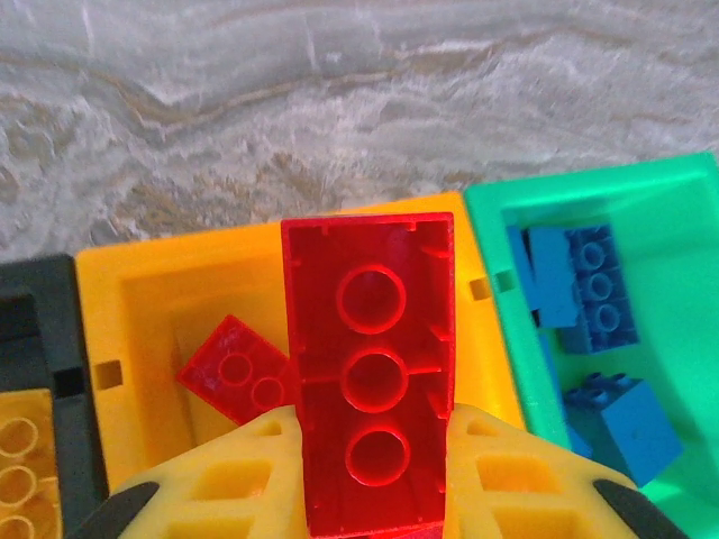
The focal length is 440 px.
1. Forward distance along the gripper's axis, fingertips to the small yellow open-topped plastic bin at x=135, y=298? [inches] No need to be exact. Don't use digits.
Two inches.
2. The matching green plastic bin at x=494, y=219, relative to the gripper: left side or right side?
Right.
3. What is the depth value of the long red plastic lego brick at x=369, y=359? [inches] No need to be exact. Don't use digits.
Three inches.
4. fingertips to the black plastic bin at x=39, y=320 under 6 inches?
Yep.
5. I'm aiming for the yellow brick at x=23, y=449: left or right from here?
Left.
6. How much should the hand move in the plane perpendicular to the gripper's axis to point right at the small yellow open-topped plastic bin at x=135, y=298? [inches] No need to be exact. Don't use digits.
Left three inches; up zero inches.
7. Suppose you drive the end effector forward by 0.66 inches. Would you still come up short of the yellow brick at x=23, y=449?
Yep.
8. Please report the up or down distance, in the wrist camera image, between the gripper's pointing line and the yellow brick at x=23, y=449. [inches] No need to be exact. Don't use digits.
Down two inches.
